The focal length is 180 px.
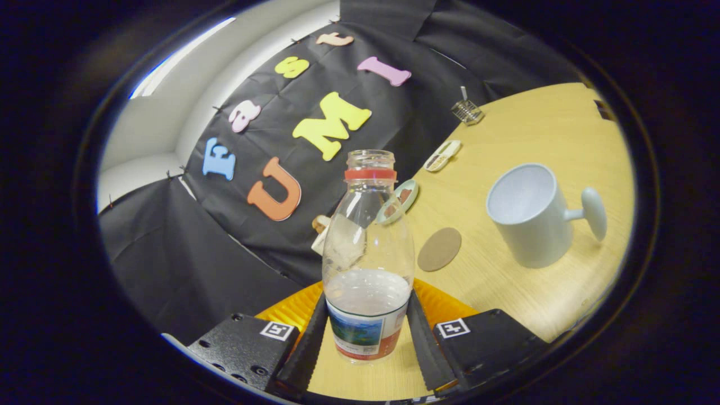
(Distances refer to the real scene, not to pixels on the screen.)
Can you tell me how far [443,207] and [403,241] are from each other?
35.7 cm

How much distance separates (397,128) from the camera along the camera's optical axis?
0.803 metres

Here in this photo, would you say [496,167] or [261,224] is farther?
[261,224]

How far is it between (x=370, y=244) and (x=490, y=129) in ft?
2.076

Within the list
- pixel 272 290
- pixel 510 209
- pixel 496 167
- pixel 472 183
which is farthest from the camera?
pixel 272 290

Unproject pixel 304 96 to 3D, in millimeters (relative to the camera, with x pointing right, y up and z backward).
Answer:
(-339, 727, -806)

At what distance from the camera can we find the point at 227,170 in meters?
0.924

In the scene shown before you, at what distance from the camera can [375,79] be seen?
29.56 inches

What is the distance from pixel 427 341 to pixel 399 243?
0.207ft

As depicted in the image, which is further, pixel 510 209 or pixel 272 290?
pixel 272 290

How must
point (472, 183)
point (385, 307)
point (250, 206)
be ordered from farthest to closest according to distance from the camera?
point (250, 206) → point (472, 183) → point (385, 307)

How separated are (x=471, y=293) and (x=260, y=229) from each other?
1097 mm

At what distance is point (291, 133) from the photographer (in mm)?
859

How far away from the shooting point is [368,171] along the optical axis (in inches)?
3.79

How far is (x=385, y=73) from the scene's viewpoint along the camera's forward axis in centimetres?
73.7

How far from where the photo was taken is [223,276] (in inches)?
28.41

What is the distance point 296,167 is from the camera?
2.934 feet

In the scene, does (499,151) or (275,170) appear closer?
(499,151)

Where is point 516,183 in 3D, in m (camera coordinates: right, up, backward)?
(0.140, 0.028, -0.127)

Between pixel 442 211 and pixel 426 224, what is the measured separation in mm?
53

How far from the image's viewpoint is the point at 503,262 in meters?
0.182

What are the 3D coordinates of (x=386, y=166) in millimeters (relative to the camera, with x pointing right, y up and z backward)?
(12, 28, -102)

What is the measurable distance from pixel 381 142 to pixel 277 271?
102.4 cm
